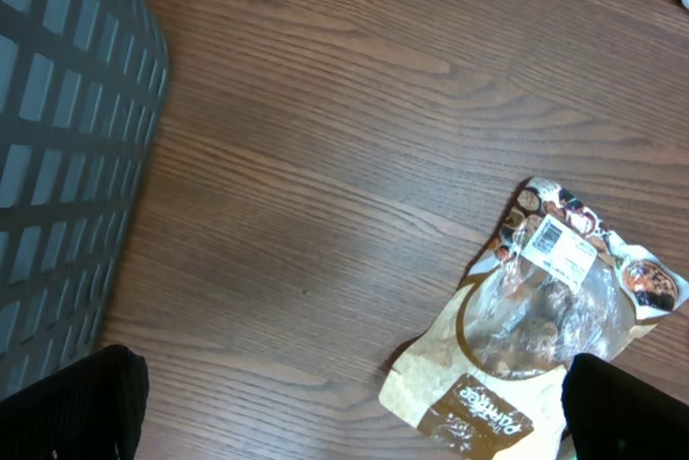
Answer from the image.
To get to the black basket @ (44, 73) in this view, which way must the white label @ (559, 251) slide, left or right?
left
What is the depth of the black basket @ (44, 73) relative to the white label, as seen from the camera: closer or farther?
closer
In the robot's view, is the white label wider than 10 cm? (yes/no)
no
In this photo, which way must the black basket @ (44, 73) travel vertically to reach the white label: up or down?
down
